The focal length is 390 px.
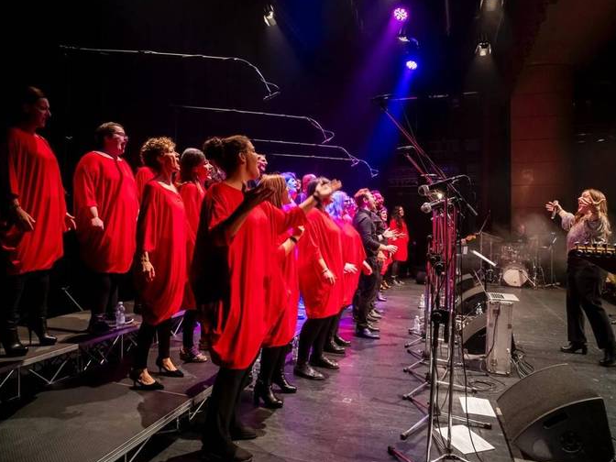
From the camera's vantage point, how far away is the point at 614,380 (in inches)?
167

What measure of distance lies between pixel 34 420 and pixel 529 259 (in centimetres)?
1237

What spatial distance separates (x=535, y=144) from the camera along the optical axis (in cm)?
1207

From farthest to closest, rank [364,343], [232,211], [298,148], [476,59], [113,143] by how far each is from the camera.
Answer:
1. [476,59]
2. [298,148]
3. [364,343]
4. [113,143]
5. [232,211]

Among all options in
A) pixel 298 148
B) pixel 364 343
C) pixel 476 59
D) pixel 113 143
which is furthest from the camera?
pixel 476 59

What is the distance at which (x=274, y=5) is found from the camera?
8.37 metres

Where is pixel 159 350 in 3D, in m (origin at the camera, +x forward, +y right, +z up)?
(3.36, -1.28, -1.04)

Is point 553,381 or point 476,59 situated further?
point 476,59

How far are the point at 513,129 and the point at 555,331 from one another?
321 inches

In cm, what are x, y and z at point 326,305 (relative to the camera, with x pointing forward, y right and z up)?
(401, 20, -78)

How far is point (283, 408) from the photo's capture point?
3428mm

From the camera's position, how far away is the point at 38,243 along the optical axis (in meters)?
3.00

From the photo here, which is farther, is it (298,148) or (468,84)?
(468,84)

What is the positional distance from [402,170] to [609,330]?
459 inches

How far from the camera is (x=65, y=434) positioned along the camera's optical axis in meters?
2.30

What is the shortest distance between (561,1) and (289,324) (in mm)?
9977

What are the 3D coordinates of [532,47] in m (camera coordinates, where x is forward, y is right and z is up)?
(10.01, 5.88, 4.82)

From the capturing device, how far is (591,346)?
5.59 metres

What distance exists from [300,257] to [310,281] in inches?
11.7

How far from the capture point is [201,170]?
12.4ft

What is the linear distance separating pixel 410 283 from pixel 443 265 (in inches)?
393

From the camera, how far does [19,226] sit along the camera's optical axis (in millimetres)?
2747

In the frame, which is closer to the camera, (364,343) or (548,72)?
(364,343)
